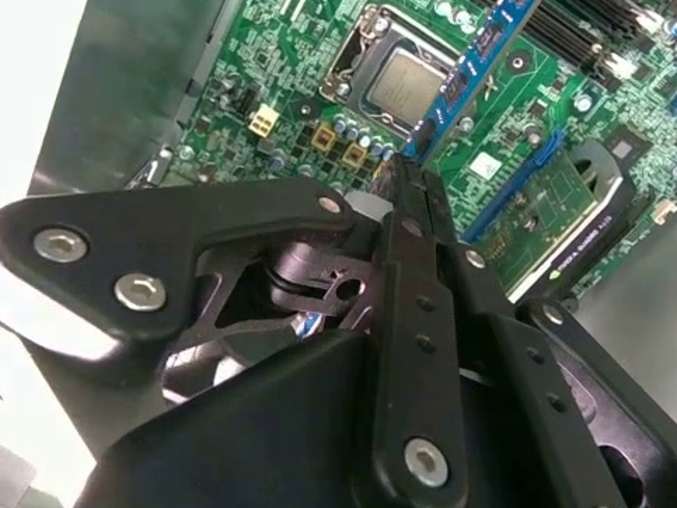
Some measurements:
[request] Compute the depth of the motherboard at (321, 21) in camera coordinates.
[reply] Estimated at 25.6cm.
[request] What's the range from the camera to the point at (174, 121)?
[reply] I'd estimate 30.2cm.
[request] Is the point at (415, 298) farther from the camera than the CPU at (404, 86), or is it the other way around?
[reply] The CPU at (404, 86) is further away.
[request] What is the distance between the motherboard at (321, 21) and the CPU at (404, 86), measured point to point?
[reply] They're about 4.9cm apart.
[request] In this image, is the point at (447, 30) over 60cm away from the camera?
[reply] No.
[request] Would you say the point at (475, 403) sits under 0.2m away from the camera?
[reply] Yes.
